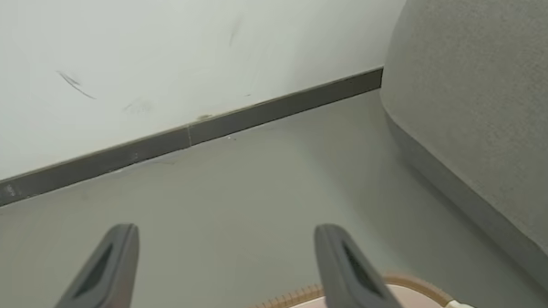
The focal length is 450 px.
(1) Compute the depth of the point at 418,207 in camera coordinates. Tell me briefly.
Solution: 693 mm, roughly.
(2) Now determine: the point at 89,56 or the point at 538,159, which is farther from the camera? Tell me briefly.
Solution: Farther: the point at 89,56
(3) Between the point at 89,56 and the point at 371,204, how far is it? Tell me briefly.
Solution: About 480 mm.
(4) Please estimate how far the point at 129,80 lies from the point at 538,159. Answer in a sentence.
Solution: I get 563 mm.
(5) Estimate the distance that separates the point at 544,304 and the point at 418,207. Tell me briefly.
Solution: About 201 mm.
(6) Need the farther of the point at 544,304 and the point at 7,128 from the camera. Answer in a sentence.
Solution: The point at 7,128 is deeper.
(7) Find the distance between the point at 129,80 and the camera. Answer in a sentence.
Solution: The point at 129,80 sits about 708 mm away.
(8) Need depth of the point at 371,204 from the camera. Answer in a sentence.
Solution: The point at 371,204 sits about 701 mm away.
